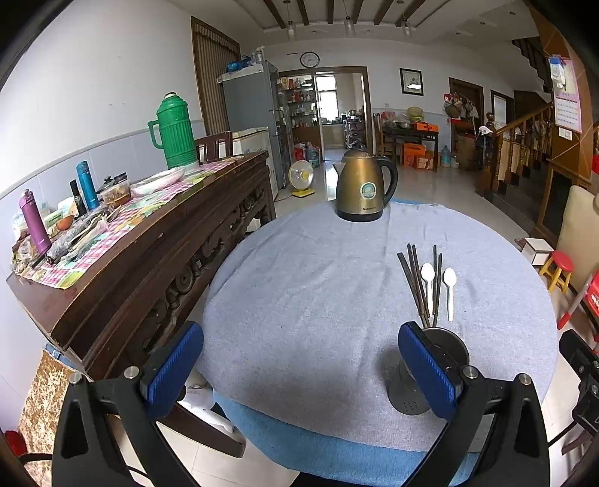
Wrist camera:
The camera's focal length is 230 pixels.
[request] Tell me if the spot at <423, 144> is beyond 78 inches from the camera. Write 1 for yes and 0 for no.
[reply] 1
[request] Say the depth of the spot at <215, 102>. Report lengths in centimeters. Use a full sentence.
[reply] Measured from the camera, the spot at <215, 102> is 221.6 centimeters away.
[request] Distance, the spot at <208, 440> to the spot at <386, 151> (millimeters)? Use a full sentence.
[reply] Between the spot at <208, 440> and the spot at <386, 151>, the distance is 4751 millimeters.
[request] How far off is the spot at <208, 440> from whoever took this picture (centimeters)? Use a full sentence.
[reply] From the lens, the spot at <208, 440> is about 41.7 centimeters away.
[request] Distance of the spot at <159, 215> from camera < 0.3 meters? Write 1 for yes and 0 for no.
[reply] 0
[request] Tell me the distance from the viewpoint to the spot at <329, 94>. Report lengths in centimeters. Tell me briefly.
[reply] The depth of the spot at <329, 94> is 386.9 centimeters.
